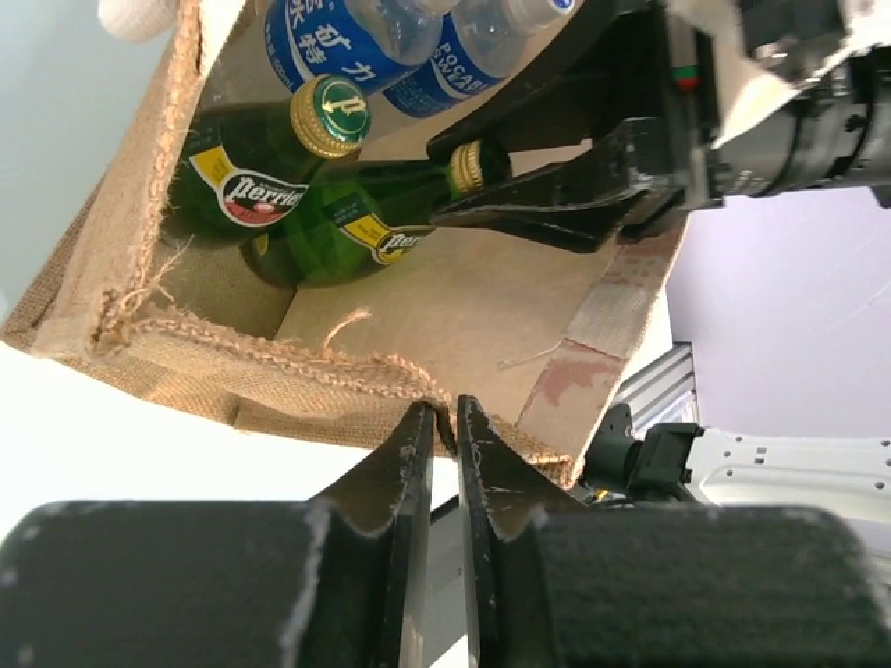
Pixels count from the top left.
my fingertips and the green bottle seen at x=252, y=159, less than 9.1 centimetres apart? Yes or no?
No
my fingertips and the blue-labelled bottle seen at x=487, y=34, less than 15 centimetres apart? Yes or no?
No
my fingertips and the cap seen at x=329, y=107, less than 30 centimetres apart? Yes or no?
Yes
